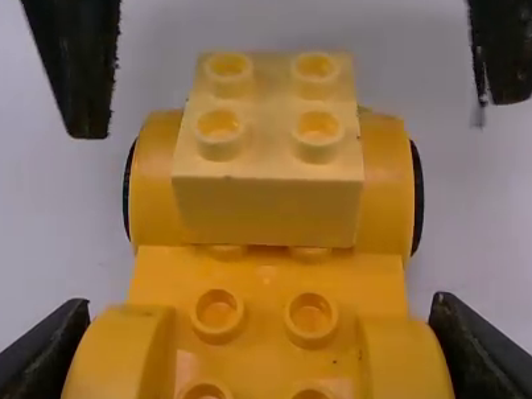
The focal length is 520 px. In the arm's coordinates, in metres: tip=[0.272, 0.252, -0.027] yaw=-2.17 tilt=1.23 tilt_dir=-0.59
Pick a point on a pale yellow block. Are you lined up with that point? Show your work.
Pale yellow block: pixel (271, 189)
Going straight down, the gripper lands at: (261, 326)
Offset right in the image ≈ 0.002 m
Offset up in the image ≈ 0.013 m
Image right, in the arm's axes = (cos(yaw), sin(yaw)) = (cos(-2.17), sin(-2.17)) = (-0.564, -0.826)
Image up, in the arm's axes = (-sin(yaw), cos(yaw)) = (0.826, -0.564)
Move = offset right × image right + offset up × image up = 0.002 × (-0.564, -0.826) + 0.013 × (0.826, -0.564) = (0.010, -0.009) m
Target = tip + move = (0.272, 0.252) + (0.010, -0.009) = (0.282, 0.243) m
Length of the move = √(0.010² + (-0.009)²) = 0.013 m
Lined up (within 0.02 m)? 0.013 < 0.02, so yes
